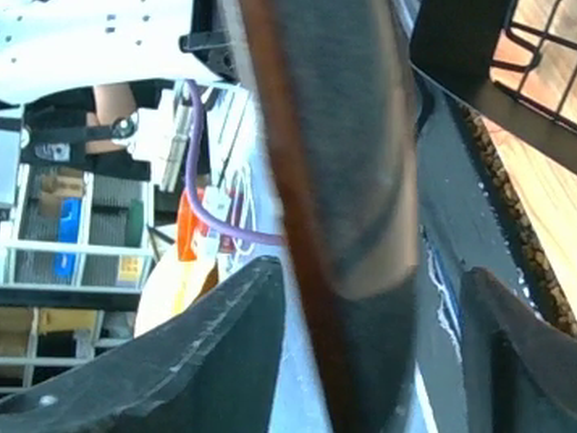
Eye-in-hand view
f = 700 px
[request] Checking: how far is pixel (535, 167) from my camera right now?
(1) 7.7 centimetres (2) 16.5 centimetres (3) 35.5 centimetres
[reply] 3
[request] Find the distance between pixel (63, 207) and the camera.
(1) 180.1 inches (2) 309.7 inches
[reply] 1
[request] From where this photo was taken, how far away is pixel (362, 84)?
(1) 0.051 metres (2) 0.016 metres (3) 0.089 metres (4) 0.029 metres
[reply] 3
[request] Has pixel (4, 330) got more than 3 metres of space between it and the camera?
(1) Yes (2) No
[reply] 1
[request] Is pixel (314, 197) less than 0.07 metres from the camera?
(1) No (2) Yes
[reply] 1
